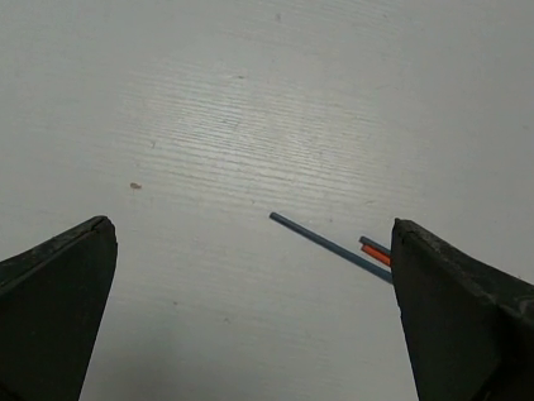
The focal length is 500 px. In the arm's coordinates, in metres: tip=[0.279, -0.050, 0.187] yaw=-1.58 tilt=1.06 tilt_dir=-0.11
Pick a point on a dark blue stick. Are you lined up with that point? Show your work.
Dark blue stick: at (377, 271)
Going straight down, the gripper lands at: (215, 245)
Gap right in the image ≈ 0.108 m
Gap up in the image ≈ -0.017 m
Image right, in the arm's axes = (cos(yaw), sin(yaw)) = (cos(-1.58), sin(-1.58)) = (-0.009, -1.000)
Image up, in the arm's axes = (-sin(yaw), cos(yaw)) = (1.000, -0.009)
Move = gap right × image right + gap up × image up = 0.108 × (-0.009, -1.000) + (-0.017) × (1.000, -0.009) = (-0.018, -0.108) m
Goal = tip + move = (0.279, -0.050) + (-0.018, -0.108) = (0.261, -0.158) m
Distance to move = √((-0.018)² + (-0.108)²) = 0.109 m
Lined up (within 0.02 m)? 0.109 ≥ 0.02, so no
